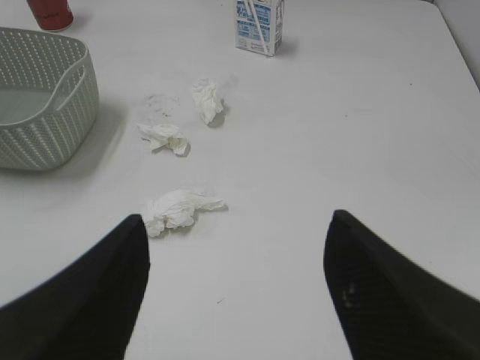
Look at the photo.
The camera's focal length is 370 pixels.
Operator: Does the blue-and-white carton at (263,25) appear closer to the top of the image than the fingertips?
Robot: Yes.
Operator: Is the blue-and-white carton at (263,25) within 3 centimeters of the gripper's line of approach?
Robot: No.
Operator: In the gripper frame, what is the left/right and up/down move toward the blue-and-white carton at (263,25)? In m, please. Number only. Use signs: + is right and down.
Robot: [0.043, -0.039]
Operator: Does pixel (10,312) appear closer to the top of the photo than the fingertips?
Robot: No.
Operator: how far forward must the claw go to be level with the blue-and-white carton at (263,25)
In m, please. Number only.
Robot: 0.437
